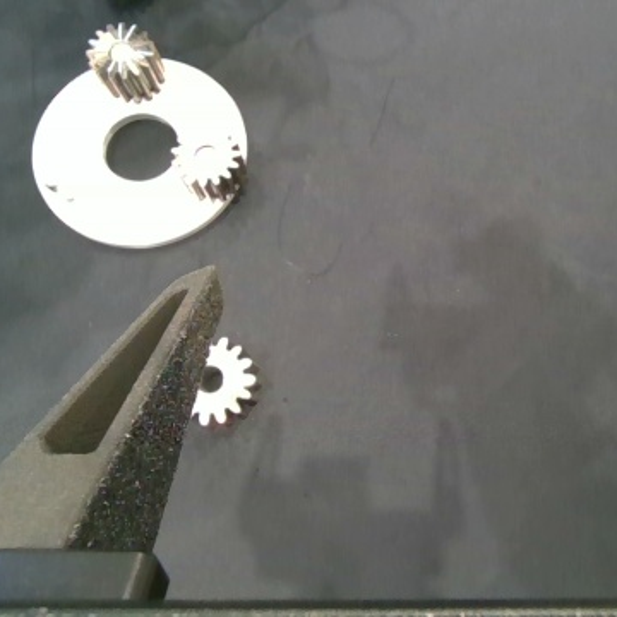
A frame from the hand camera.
### How wide must the gripper open to fit around the smaller gear at x=211, y=163?
[A] 0.019 meters
[B] 0.009 meters
[C] 0.081 meters
[D] 0.039 meters
[D]

### Depth estimate for the smaller gear at x=211, y=163, please.
[A] 0.347 meters
[B] 0.059 meters
[C] 0.193 meters
[D] 0.107 meters
[A]

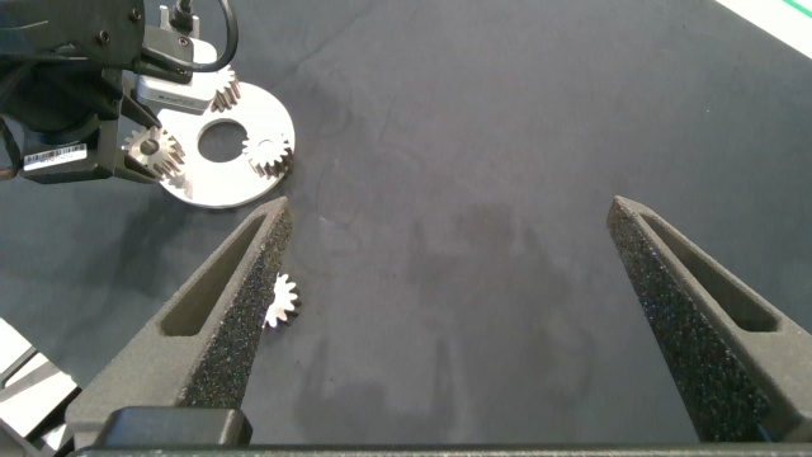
### Depth estimate for the smaller gear at x=269, y=152, please.
[A] 0.570 meters
[B] 0.380 meters
[B]

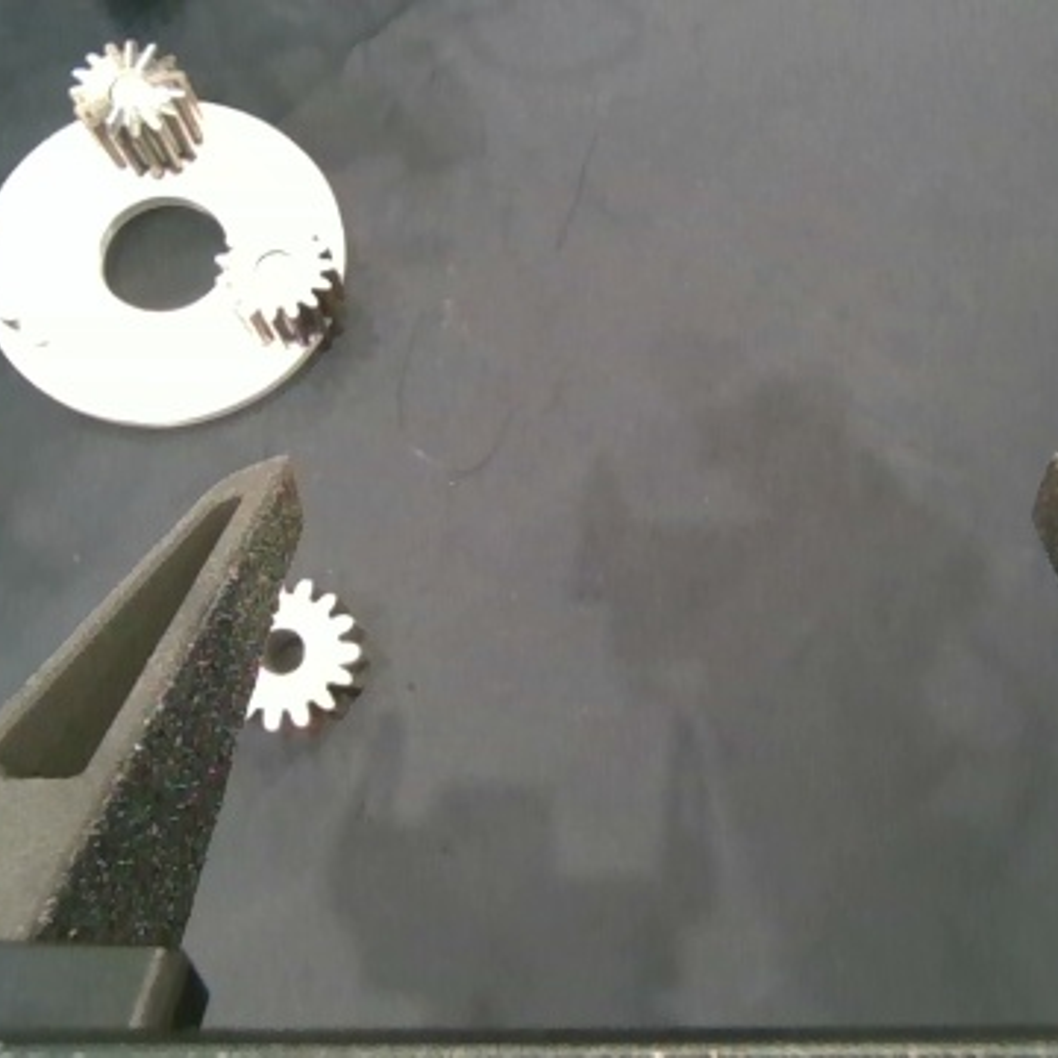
### Depth estimate for the smaller gear at x=283, y=280, please.
[A] 0.196 meters
[B] 0.348 meters
[B]

